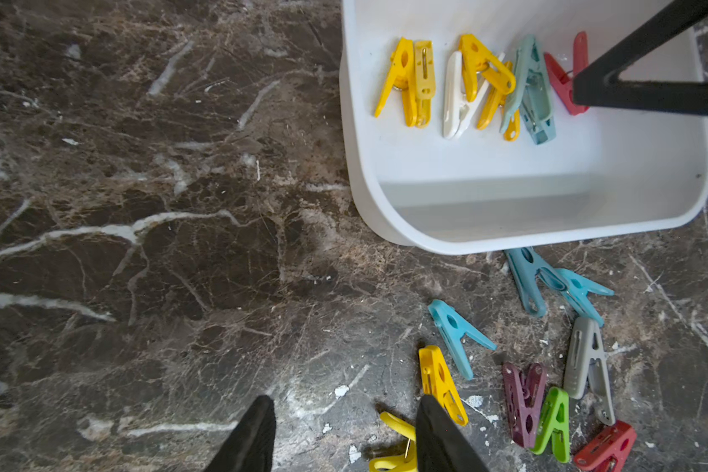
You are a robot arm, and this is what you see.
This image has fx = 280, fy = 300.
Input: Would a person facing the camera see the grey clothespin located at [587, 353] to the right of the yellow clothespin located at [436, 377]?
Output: No.
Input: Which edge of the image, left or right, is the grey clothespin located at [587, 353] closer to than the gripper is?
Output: Right.
